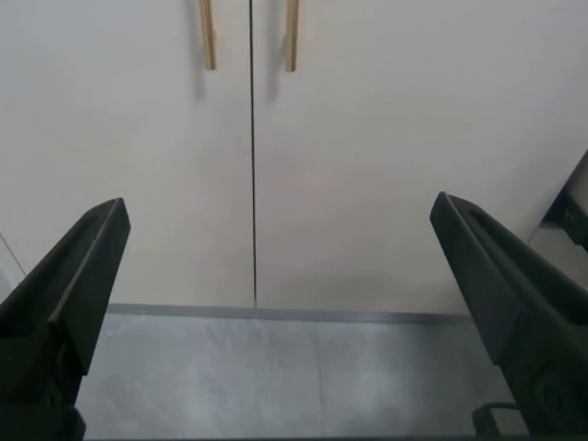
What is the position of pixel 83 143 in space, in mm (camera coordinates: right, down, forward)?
(-251, -93, 468)

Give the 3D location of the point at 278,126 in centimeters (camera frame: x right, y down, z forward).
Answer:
(-1.9, -10.7, 47.1)

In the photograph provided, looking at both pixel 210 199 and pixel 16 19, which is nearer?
pixel 16 19

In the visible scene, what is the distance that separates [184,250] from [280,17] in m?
0.348

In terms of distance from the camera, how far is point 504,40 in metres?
0.425

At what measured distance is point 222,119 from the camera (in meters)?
0.459

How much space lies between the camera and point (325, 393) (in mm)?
725

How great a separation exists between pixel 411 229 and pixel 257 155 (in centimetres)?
25.0

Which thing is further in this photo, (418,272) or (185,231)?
(418,272)

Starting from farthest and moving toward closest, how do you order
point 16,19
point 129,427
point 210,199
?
1. point 129,427
2. point 210,199
3. point 16,19

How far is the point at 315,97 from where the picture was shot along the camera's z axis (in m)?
0.451

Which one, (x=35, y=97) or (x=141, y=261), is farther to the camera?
(x=141, y=261)

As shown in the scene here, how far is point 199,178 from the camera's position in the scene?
1.680ft

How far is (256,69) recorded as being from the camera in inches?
16.70

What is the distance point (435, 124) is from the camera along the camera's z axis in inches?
19.03

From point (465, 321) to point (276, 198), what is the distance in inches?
20.35

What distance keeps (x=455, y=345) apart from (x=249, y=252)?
1.529ft

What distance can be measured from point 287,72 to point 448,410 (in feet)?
2.058

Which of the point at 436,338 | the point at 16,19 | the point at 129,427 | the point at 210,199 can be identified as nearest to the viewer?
the point at 16,19

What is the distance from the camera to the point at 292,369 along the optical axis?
2.453 feet

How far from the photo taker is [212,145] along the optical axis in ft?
1.580

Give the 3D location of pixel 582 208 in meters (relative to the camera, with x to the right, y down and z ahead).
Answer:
(0.361, -0.015, 0.554)

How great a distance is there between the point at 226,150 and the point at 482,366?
63.7 cm
